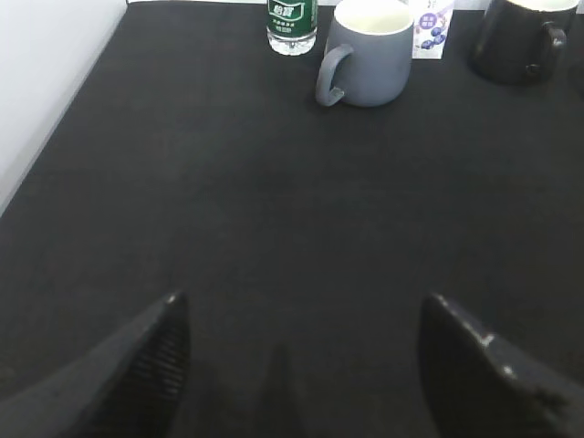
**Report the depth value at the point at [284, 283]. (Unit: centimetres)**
32.8 cm

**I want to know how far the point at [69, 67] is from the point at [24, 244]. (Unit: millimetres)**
251 mm

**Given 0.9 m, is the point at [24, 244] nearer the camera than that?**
yes

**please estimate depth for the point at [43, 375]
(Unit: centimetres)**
28.4 cm

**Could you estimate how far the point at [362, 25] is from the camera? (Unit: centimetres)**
46.3 cm

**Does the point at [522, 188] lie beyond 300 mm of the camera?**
yes

